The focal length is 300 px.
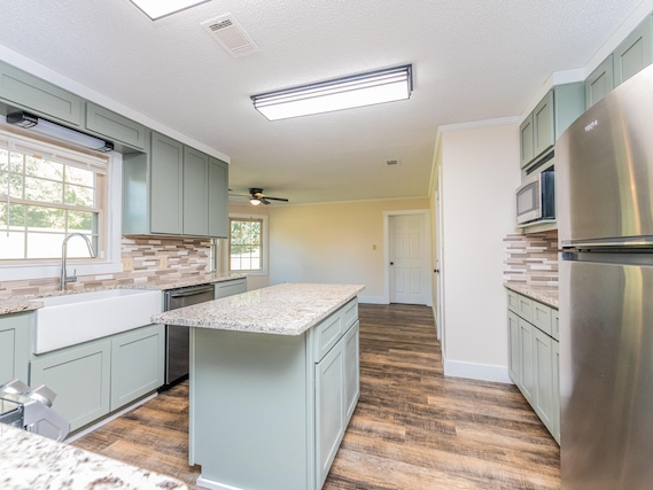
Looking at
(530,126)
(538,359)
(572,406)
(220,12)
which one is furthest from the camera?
(530,126)

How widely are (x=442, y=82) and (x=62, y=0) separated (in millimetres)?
2223

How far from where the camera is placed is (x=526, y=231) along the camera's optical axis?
2632 mm

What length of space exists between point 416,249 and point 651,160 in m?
5.80

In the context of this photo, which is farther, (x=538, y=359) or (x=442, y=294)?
(x=442, y=294)

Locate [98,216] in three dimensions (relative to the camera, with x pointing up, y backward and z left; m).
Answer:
(0.25, -2.60, 2.01)

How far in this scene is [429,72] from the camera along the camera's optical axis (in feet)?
6.81

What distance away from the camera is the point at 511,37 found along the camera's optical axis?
5.77 feet

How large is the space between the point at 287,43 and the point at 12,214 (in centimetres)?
218

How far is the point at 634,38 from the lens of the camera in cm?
157

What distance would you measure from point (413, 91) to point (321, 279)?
16.8 ft

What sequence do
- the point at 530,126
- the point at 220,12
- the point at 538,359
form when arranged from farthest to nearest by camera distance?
the point at 530,126
the point at 538,359
the point at 220,12

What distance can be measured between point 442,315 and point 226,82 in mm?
2999

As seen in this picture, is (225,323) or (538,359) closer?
(225,323)

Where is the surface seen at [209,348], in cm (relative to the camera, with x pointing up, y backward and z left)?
(-52, -150, 59)

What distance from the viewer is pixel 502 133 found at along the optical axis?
2833 millimetres

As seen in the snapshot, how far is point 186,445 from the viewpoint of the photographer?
1.82 metres

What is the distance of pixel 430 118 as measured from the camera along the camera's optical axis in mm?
2770

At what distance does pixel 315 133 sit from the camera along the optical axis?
9.96 feet

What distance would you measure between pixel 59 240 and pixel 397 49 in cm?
279

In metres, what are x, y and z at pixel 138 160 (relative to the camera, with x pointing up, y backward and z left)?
(0.77, -2.69, 1.71)

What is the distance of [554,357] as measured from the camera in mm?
1782

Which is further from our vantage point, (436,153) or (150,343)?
(436,153)
